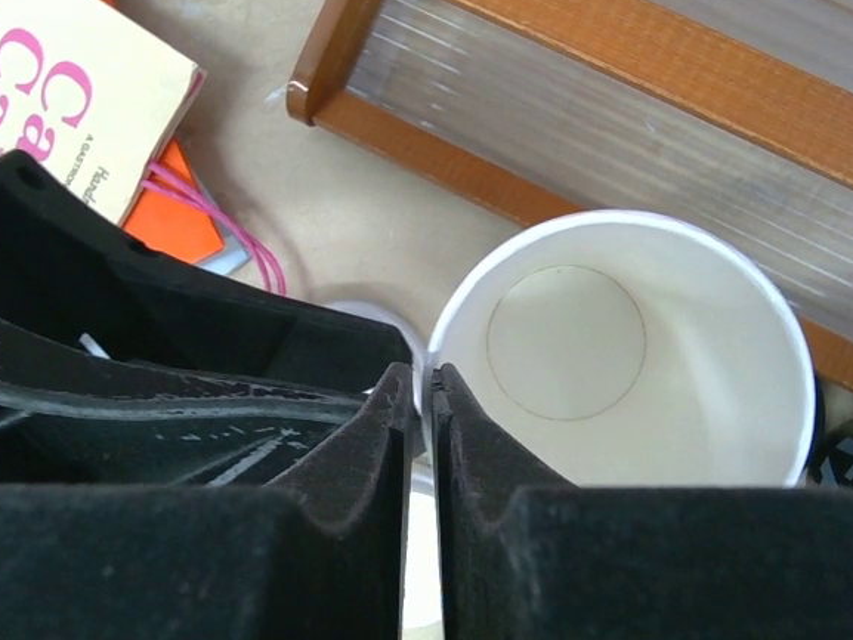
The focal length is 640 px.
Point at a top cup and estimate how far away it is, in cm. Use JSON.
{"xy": [624, 356], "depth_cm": 21.3}
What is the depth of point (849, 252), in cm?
31.2
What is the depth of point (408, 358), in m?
0.187
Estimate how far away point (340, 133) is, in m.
0.316
